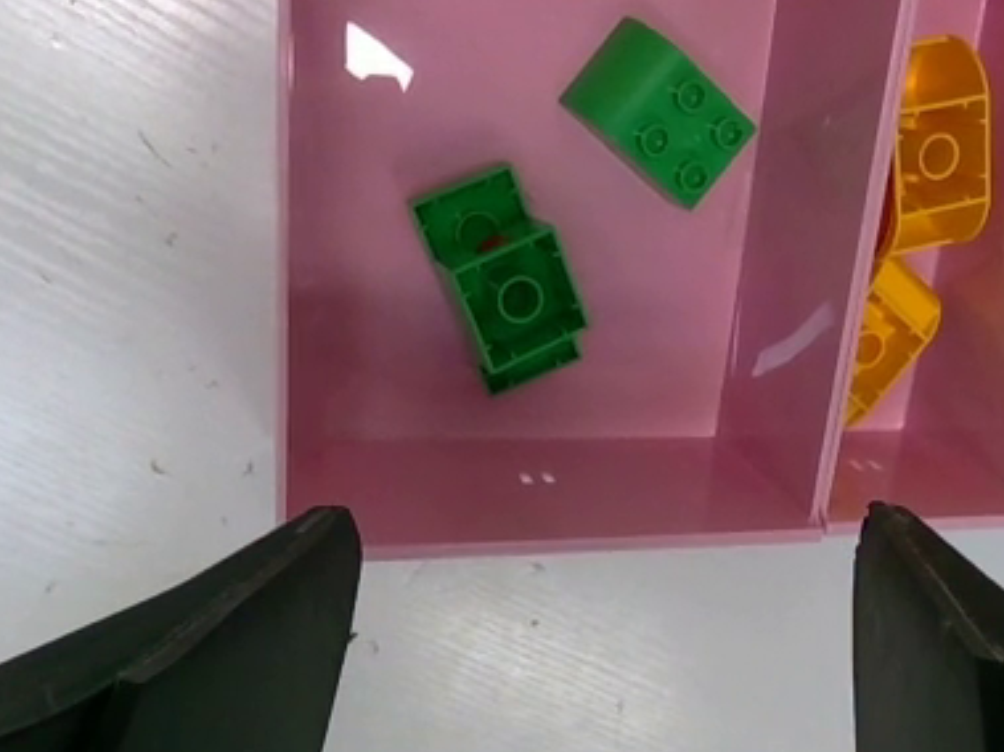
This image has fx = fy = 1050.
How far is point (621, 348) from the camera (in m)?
0.337
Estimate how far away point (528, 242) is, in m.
0.282
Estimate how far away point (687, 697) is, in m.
0.395
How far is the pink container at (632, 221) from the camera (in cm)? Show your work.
Real size ≈ 16.1 cm
Edge pixels: (284, 172), (866, 255)
Size in the image = sqrt((866 - 284)^2 + (255 - 172)^2) = 588 px
Distance = focal length * real size / size in the image = 1050 * 16.1 / 588 = 28.8 cm
